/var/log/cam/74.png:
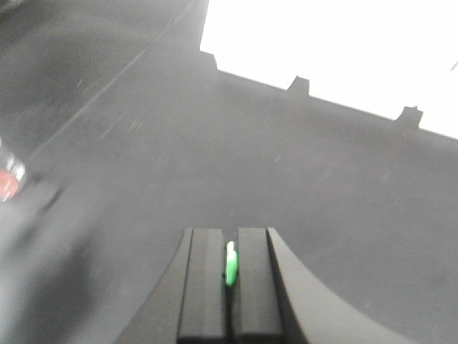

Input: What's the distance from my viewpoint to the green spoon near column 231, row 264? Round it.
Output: Approx. 0.10 metres
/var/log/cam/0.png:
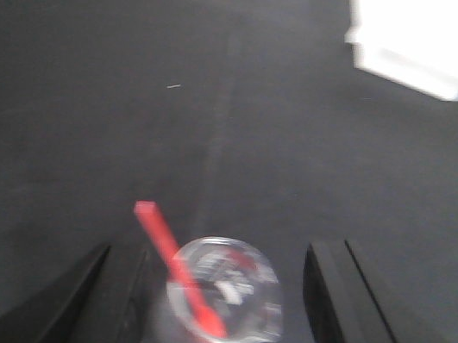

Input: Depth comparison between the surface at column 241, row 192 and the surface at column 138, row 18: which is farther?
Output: The surface at column 138, row 18
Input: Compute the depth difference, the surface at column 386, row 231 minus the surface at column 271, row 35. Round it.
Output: Approx. -0.10 metres
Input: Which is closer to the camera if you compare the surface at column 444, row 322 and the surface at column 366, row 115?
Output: The surface at column 444, row 322
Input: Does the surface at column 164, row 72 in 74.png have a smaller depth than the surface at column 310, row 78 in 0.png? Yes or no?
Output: No
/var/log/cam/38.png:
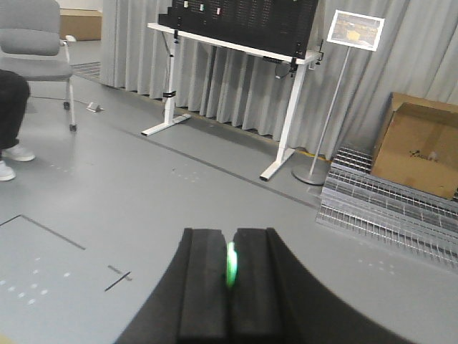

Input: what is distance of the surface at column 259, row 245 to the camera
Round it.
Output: Approx. 0.11 metres
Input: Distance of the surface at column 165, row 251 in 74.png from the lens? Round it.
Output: Approx. 0.41 metres
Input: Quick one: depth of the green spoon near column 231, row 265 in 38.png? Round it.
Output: Approx. 0.10 metres
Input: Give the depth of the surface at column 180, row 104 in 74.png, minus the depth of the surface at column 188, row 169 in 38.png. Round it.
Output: -1.87 metres
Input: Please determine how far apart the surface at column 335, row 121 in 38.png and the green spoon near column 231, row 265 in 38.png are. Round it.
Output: Approx. 2.88 metres
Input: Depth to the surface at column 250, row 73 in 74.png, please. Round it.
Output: Approx. 0.57 metres
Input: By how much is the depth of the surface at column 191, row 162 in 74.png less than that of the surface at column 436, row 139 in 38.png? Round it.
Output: 1.61 metres
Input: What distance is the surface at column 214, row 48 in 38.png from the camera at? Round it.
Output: Approx. 3.07 metres
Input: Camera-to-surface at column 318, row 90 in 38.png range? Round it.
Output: Approx. 2.83 metres
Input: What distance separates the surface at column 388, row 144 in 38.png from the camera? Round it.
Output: Approx. 2.20 metres
